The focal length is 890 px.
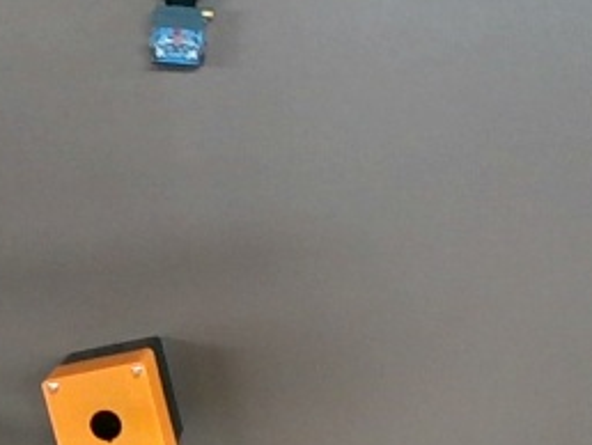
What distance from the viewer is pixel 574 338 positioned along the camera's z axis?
2.122 ft

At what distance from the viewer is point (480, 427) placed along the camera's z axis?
661 mm

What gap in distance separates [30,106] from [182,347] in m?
0.206

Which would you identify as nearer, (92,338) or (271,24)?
(271,24)

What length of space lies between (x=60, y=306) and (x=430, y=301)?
0.271 meters

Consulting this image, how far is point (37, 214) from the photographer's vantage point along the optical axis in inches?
25.44

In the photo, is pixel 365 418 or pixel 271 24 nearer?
pixel 271 24

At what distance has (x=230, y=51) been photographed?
62.3 cm

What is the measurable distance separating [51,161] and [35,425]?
0.658ft

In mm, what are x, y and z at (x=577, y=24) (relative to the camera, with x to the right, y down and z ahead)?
(195, -138, 611)

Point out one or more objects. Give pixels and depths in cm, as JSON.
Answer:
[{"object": "green-capped button", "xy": [180, 3], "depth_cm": 60.3}]

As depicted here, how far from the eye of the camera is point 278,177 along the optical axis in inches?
25.03

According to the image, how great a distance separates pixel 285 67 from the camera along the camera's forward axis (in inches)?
24.53

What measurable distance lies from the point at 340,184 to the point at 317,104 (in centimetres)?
5.9

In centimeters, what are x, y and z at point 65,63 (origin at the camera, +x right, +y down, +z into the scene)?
(-16.3, -11.3, 62.8)

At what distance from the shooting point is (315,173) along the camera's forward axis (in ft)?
2.081

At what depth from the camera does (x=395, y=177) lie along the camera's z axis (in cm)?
63.3
